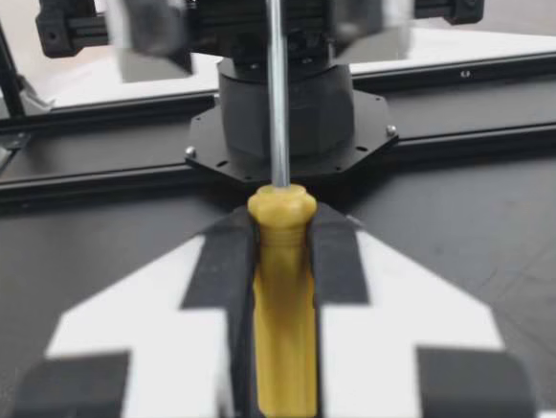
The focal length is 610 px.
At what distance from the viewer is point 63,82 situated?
2.496 ft

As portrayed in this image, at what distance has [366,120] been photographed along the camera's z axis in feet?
1.976

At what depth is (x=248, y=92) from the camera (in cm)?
51.9

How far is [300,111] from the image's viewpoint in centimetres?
52.9

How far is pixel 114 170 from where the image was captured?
59.1 centimetres

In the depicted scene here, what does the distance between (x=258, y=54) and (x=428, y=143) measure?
18.8 cm

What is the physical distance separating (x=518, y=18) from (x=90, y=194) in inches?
22.17

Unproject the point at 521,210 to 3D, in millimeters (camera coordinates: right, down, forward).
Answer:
(199, 1, 501)

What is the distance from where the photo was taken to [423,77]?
73.4 cm

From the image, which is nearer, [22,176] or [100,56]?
[22,176]

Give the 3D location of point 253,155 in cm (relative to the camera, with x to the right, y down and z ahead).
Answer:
(-2.3, -4.8, 55.7)

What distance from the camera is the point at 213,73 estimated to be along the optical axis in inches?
30.79

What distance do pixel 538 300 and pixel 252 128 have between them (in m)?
0.270

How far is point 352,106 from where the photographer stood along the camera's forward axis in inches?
22.45

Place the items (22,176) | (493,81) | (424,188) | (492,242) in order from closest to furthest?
(492,242) → (424,188) → (22,176) → (493,81)

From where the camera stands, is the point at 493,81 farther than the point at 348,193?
Yes

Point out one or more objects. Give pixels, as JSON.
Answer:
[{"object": "handle", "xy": [284, 304]}, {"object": "shaft", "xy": [276, 82]}]

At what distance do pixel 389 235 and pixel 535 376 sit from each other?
0.164 metres
